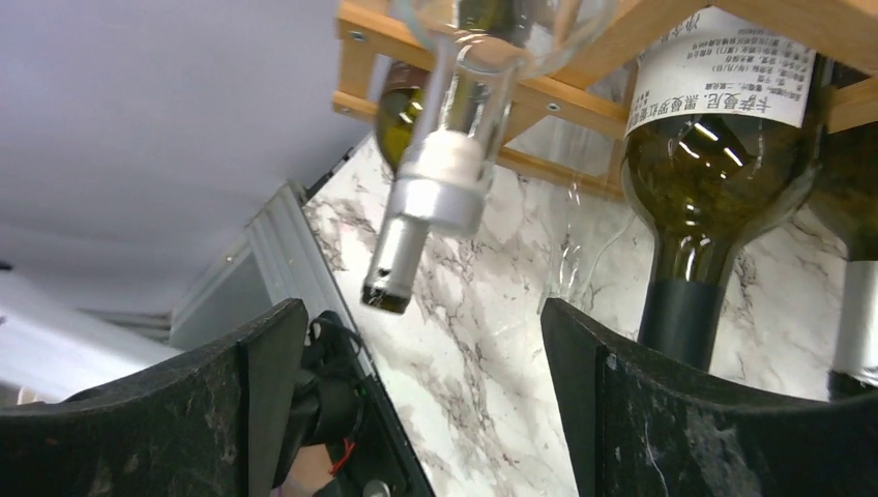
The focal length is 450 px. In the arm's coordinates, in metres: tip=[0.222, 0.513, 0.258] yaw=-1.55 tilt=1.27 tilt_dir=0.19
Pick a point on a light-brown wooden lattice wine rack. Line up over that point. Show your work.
Light-brown wooden lattice wine rack: at (833, 25)
Where the gripper would land: (588, 367)
Offset right in the image: about 0.132 m
Offset up in the image: about 0.080 m
Image right, in the arm's axes = (cos(yaw), sin(yaw)) = (cos(-1.55), sin(-1.55)) = (0.021, -1.000)
Image up, in the arm's axes = (-sin(yaw), cos(yaw)) = (1.000, 0.021)
Move = offset right * image right + offset up * image up = 0.132 * (0.021, -1.000) + 0.080 * (1.000, 0.021) = (0.083, -0.130) m
Target = tip + move = (0.222, 0.513) + (0.083, -0.130) = (0.305, 0.383) m
Length of the move = sqrt(0.083^2 + (-0.130)^2) = 0.154 m
Lined up before the move (within 0.02 m)? 0.154 >= 0.02, so no
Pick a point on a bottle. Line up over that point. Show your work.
Bottle: at (727, 108)
Where the gripper would land: (588, 367)
Offset right in the image: about 0.101 m
Offset up in the image: about 0.070 m
Image right, in the arm's axes = (cos(yaw), sin(yaw)) = (cos(-1.55), sin(-1.55)) = (0.021, -1.000)
Image up, in the arm's axes = (-sin(yaw), cos(yaw)) = (1.000, 0.021)
Move = offset right * image right + offset up * image up = 0.101 * (0.021, -1.000) + 0.070 * (1.000, 0.021) = (0.072, -0.100) m
Target = tip + move = (0.222, 0.513) + (0.072, -0.100) = (0.294, 0.413) m
Length of the move = sqrt(0.072^2 + (-0.100)^2) = 0.123 m
Lined up before the move (within 0.02 m)? 0.123 >= 0.02, so no
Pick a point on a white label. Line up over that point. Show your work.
White label: at (721, 67)
Where the gripper would land: (588, 367)
Offset right in the image: about 0.103 m
Offset up in the image: about 0.086 m
Image right, in the arm's axes = (cos(yaw), sin(yaw)) = (cos(-1.55), sin(-1.55)) = (0.021, -1.000)
Image up, in the arm's axes = (-sin(yaw), cos(yaw)) = (1.000, 0.021)
Move = offset right * image right + offset up * image up = 0.103 * (0.021, -1.000) + 0.086 * (1.000, 0.021) = (0.088, -0.101) m
Target = tip + move = (0.222, 0.513) + (0.088, -0.101) = (0.310, 0.412) m
Length of the move = sqrt(0.088^2 + (-0.101)^2) = 0.134 m
Lined up before the move (within 0.02 m)? 0.134 >= 0.02, so no
